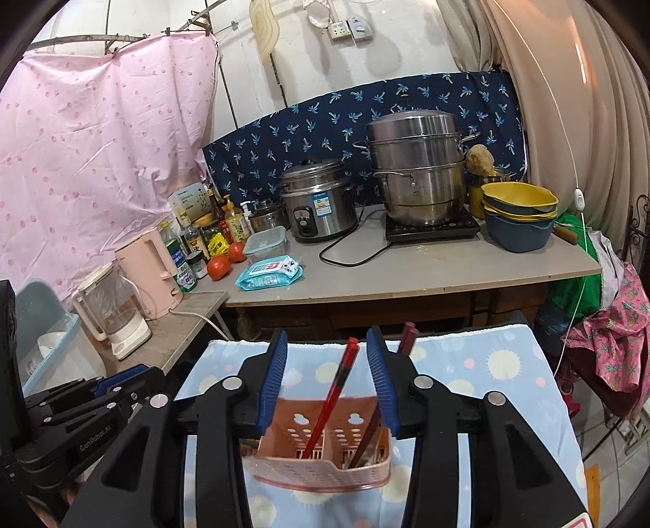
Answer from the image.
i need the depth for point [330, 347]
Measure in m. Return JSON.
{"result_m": 0.462}
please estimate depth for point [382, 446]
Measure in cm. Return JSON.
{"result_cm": 20.9}
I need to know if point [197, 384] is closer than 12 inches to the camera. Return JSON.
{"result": false}
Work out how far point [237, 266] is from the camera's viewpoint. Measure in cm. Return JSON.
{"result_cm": 87.8}
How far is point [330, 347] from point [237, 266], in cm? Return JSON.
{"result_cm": 55.8}
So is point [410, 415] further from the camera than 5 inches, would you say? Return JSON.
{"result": false}
